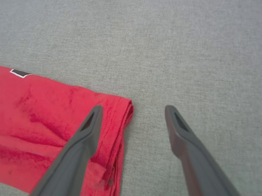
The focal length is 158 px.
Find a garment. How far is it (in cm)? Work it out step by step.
Position in the image: (6, 121)
Endpoints: (7, 184), (35, 75)
Span in the image = √((35 - 7)² + (184 - 75)²) = 113 px
Actual span ≈ 13.2 cm
Distance from the camera = focal length · actual span / span in the image = 158 · 13.2 / 113 = 18.5 cm
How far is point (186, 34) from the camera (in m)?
0.21
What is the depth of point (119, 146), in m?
0.16
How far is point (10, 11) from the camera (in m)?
0.31
